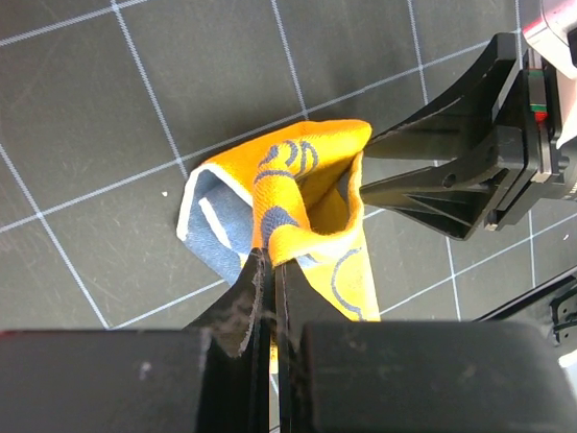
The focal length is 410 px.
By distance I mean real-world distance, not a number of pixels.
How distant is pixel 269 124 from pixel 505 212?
17.5 cm

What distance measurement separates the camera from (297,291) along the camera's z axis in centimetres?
10.1

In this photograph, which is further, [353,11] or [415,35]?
[415,35]

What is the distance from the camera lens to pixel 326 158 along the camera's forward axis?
0.699 ft

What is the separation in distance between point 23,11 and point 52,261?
16.8 centimetres

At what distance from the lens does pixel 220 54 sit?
289mm

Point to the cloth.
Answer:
(303, 178)

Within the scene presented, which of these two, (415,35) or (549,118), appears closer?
(549,118)

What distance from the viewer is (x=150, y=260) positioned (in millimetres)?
321

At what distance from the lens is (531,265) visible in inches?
18.32

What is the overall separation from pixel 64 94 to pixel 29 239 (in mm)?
106

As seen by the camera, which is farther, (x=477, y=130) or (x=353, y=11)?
(x=353, y=11)

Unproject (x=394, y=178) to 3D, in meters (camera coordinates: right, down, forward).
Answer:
(0.069, -0.025, 0.268)

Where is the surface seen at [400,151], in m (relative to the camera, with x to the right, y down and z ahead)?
(0.082, -0.048, 0.301)

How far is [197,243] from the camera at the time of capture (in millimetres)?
316

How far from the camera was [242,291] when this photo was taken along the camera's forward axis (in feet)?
0.33

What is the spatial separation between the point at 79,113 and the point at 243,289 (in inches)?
9.07

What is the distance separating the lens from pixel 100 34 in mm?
261
